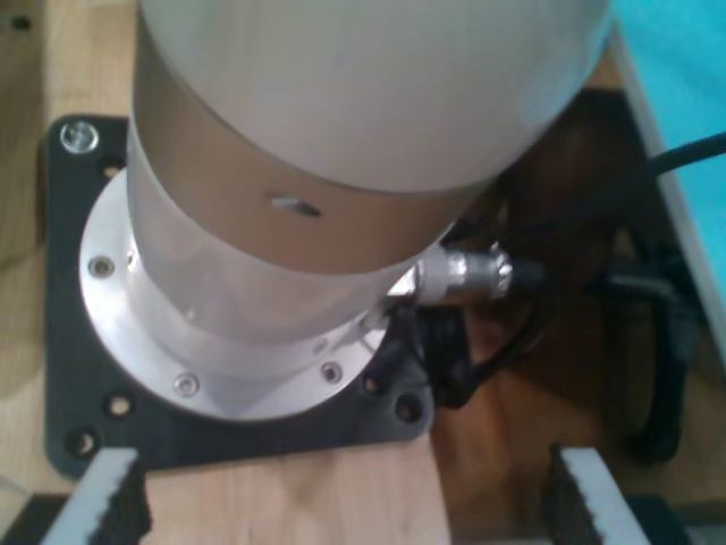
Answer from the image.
- depth of pixel [11, 500]: 23.1cm
- further back: pixel [157, 187] or pixel [707, 449]: pixel [707, 449]
- depth at pixel [68, 369]: 24.6cm
- camera proximity pixel [162, 446] vs pixel [467, 68]: pixel [467, 68]
- point-to-point distance pixel [157, 187]–pixel [467, 68]: 8.7cm
- point-to-point distance pixel [162, 446]–pixel [68, 369]: 4.3cm
- measured depth of pixel [38, 207]: 27.2cm
